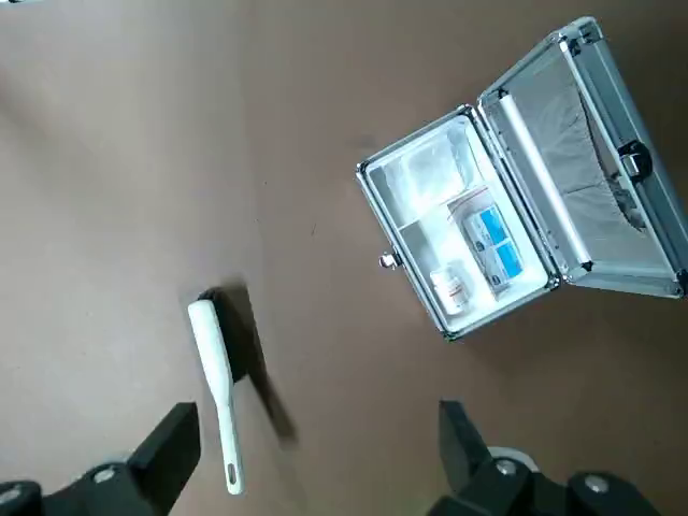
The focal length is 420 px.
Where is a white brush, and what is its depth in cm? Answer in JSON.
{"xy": [201, 311], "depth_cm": 60.1}
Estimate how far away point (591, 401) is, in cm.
63.5
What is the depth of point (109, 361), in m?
0.659
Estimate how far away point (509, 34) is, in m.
0.587
